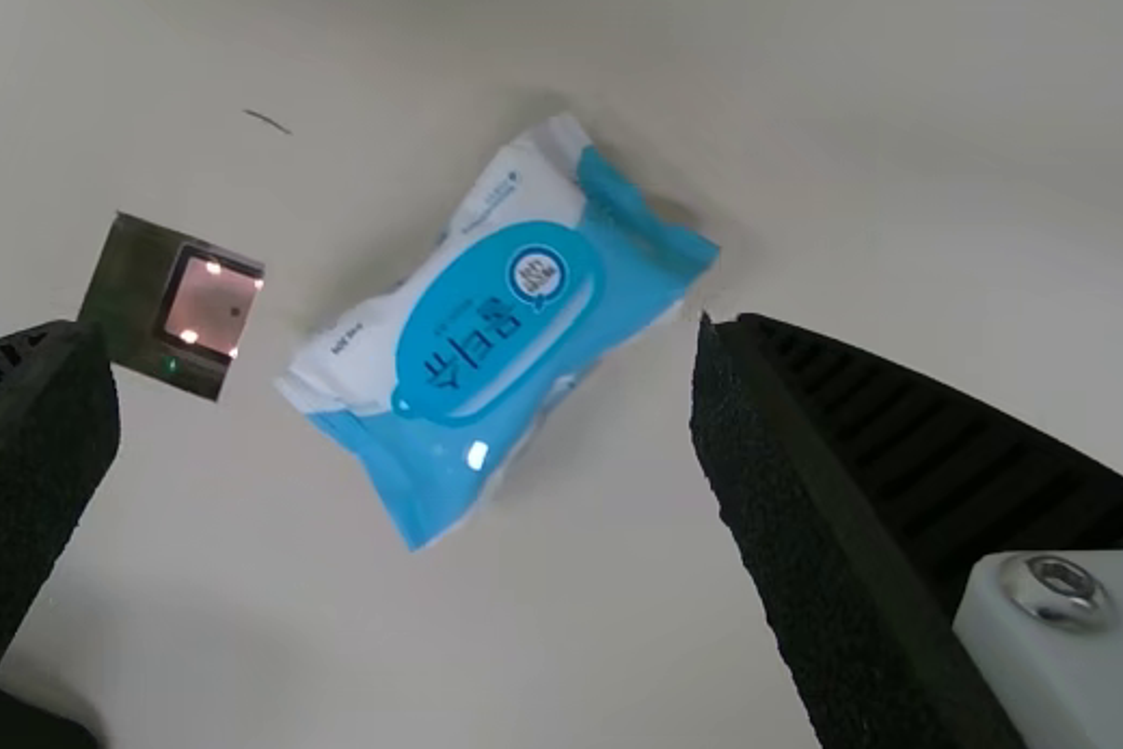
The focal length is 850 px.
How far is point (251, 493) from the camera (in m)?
0.340
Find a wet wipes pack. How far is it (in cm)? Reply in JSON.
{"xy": [497, 320], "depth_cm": 27.8}
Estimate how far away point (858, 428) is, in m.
0.088
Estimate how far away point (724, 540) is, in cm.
31.7
